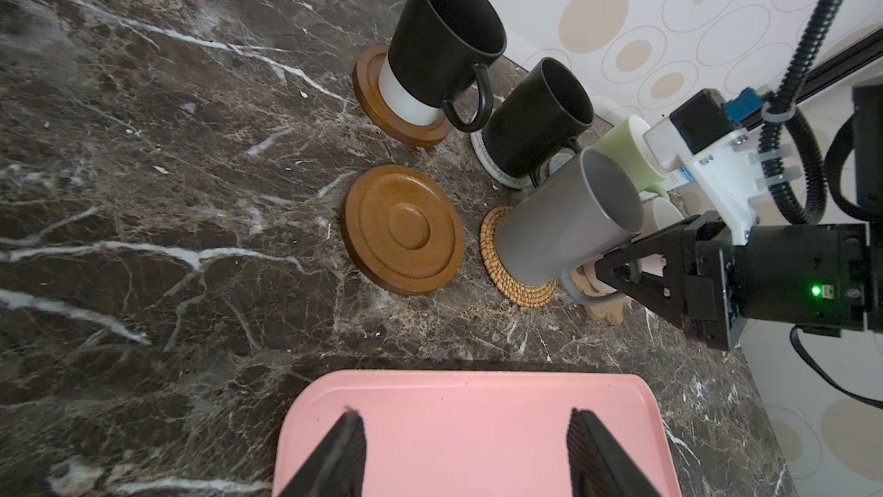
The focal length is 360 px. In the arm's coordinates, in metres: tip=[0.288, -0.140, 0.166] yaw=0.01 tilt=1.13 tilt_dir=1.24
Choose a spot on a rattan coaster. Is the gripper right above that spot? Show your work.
Rattan coaster: pixel (528, 296)
Going straight down, the gripper lands at: (302, 456)
Offset right in the image ≈ 0.186 m
Offset up in the image ≈ 0.130 m
Image right, in the arm's axes = (cos(yaw), sin(yaw)) = (cos(0.01), sin(0.01)) = (1.000, 0.010)
Image up, in the arm's axes = (-sin(yaw), cos(yaw)) = (-0.010, 1.000)
Move = offset right × image right + offset up × image up = 0.186 × (1.000, 0.010) + 0.130 × (-0.010, 1.000) = (0.185, 0.132) m
Target = tip + move = (0.288, -0.140) + (0.185, 0.132) = (0.473, -0.008) m
Length of the move = √(0.185² + 0.132²) = 0.227 m
Lined up (within 0.02 m)? 0.227 ≥ 0.02, so no
